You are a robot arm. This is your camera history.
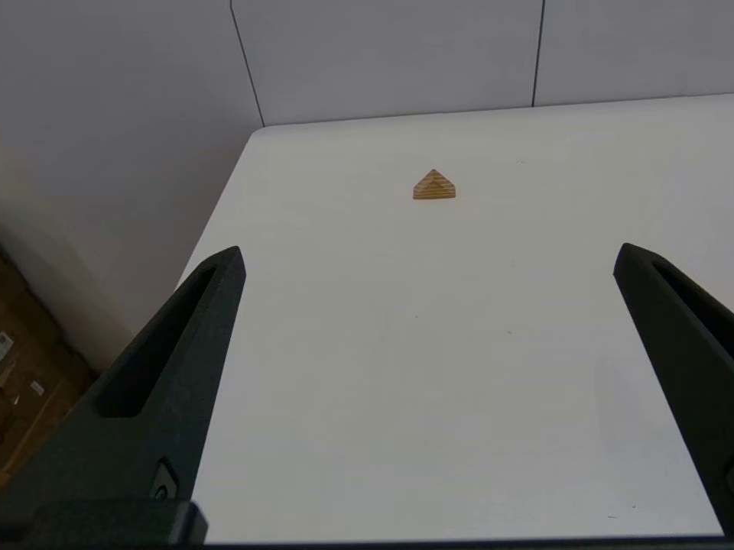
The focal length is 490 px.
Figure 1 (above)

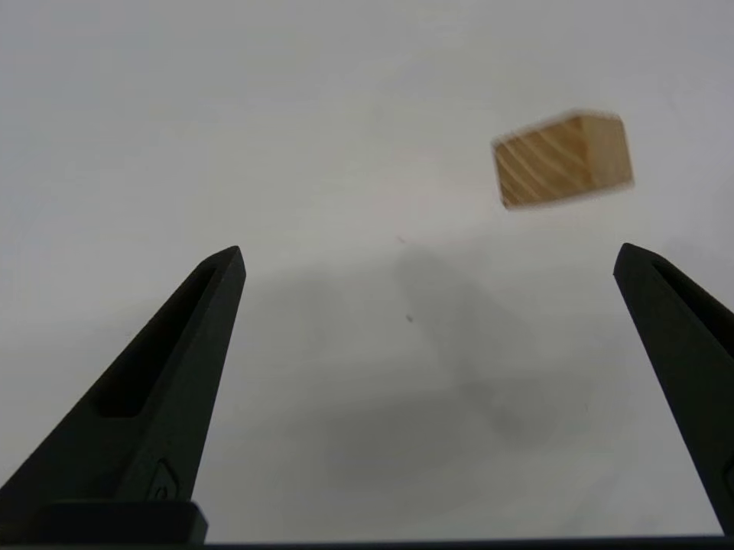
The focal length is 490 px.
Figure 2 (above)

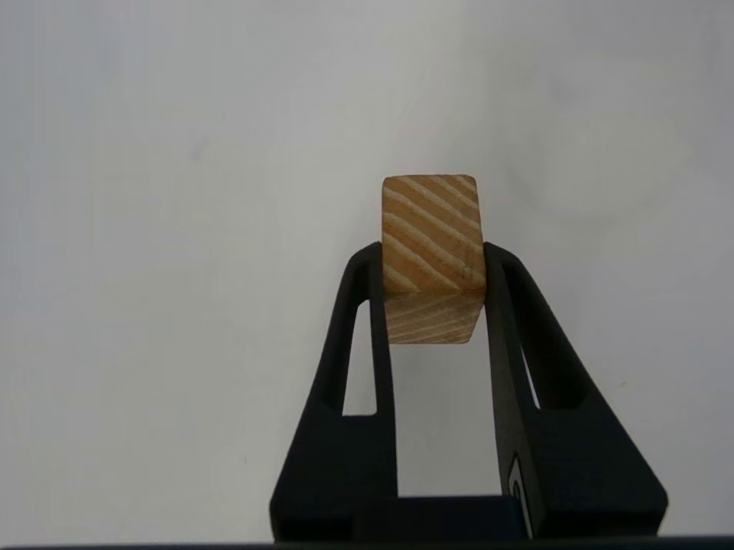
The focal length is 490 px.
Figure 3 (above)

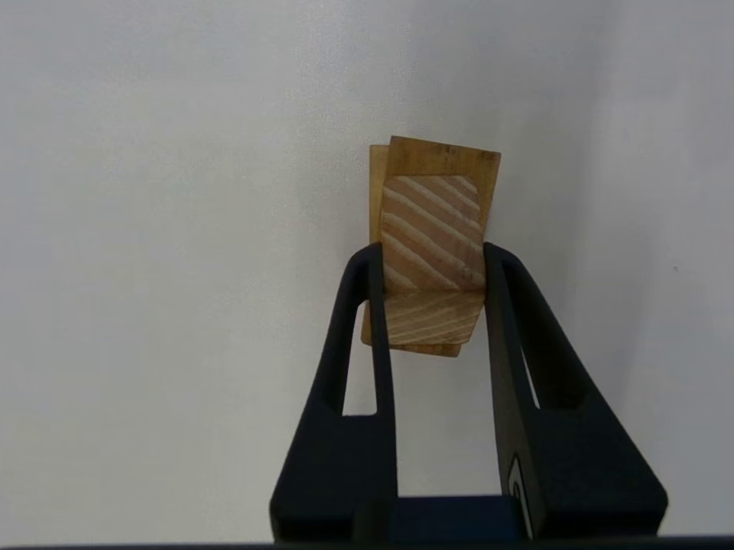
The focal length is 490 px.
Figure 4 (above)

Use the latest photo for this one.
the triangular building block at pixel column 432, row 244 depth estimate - 4.6 in.
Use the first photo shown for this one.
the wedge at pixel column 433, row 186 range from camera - 21.9 in.
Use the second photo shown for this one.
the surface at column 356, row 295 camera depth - 7.3 in.
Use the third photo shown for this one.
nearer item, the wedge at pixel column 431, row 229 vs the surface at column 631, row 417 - The wedge at pixel column 431, row 229.
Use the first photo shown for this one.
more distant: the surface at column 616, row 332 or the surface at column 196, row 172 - The surface at column 196, row 172.
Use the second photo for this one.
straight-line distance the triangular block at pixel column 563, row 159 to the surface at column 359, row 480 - 5.5 in.
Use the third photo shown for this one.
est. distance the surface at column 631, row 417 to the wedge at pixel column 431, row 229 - 9.3 in.
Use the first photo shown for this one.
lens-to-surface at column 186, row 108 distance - 29.3 in.
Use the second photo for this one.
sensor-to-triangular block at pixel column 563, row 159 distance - 6.3 in.
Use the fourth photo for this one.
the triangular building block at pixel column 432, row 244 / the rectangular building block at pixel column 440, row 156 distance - 0.9 in.
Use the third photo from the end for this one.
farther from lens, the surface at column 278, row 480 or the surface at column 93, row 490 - The surface at column 278, row 480.
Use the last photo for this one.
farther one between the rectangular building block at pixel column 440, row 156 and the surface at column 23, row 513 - The surface at column 23, row 513.
